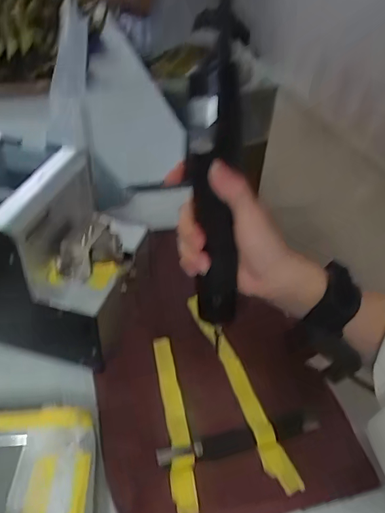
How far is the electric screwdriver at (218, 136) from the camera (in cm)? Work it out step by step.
Edge pixels: (224, 0), (214, 326)
True size across the line of sight ≈ 26.2 cm
Apparent size = sqrt((224 - 214)^2 + (326 - 0)^2) = 326 px
Focal length ≈ 450 px
Depth = focal length * true size / apparent size = 450 * 26.2 / 326 = 36.2 cm
